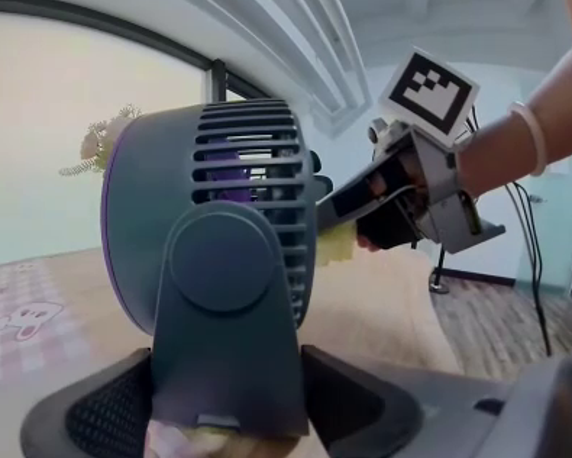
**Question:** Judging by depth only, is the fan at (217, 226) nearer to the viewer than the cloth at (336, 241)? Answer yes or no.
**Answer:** yes

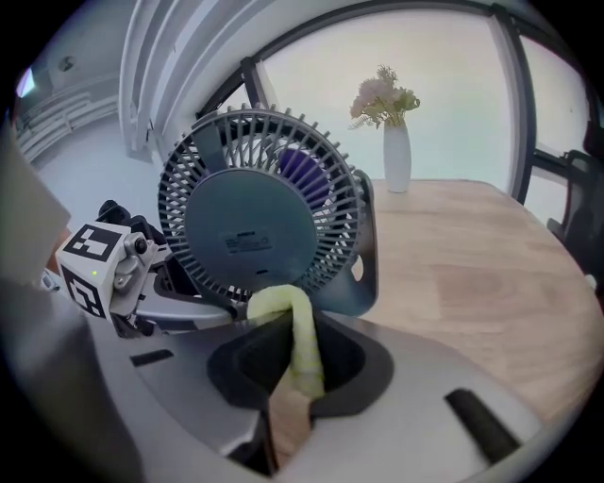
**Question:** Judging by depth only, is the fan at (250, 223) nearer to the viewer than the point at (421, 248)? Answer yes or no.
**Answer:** yes

